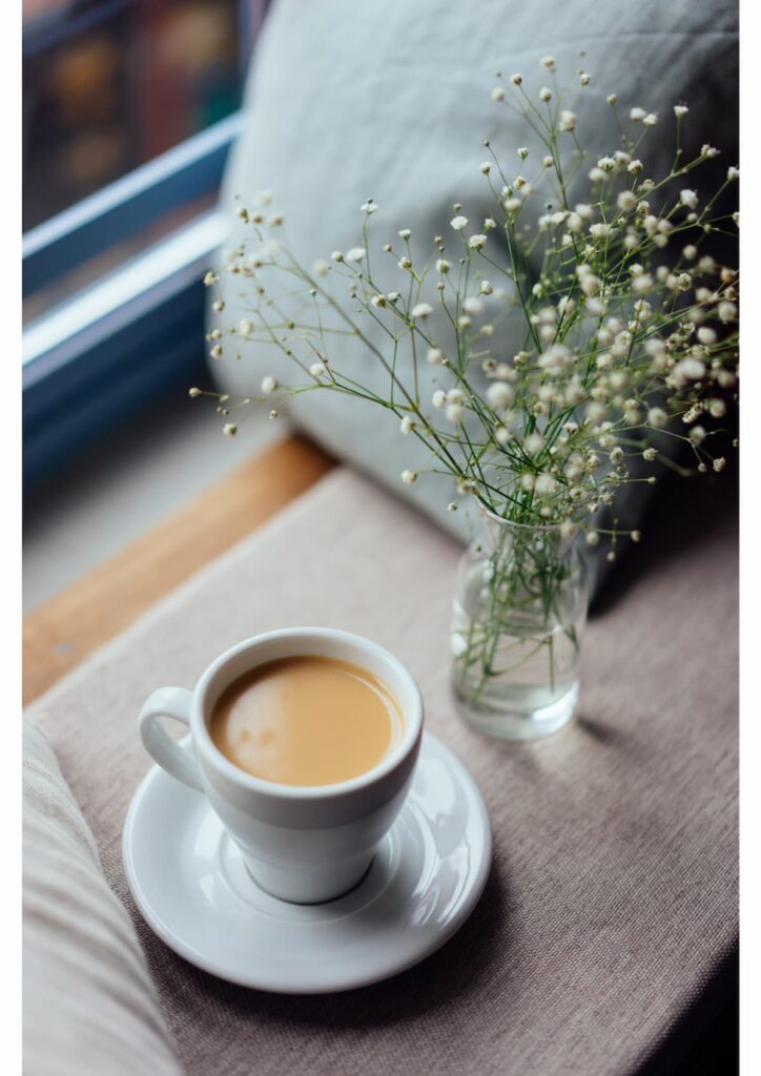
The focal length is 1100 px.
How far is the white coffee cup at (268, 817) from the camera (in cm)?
59.6
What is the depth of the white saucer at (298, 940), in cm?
63.9
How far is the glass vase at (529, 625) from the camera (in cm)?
77.0
